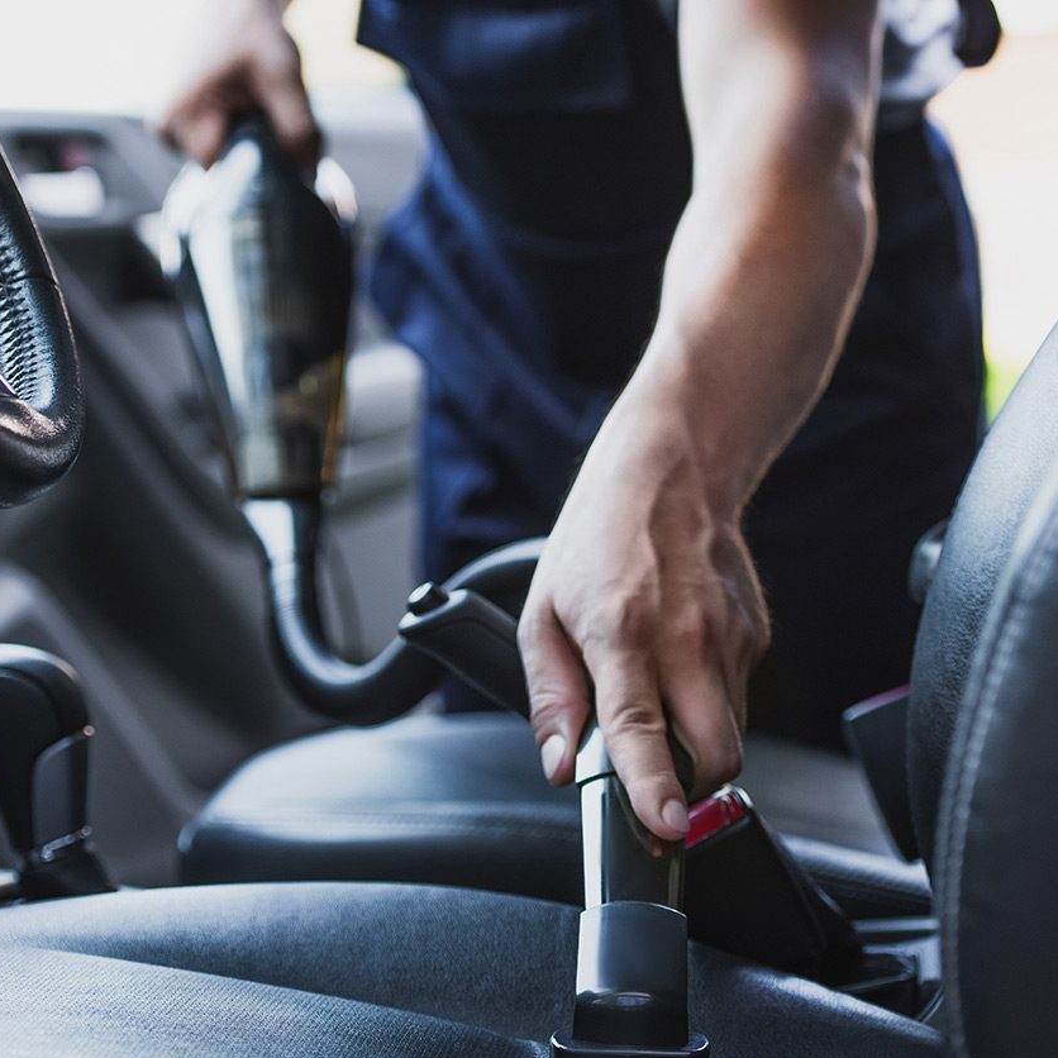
what is distance of the vacuum hose to the camera Approximately 1.54 m
Need depth of the gear shift lever from the camera. Approximately 1.31 m
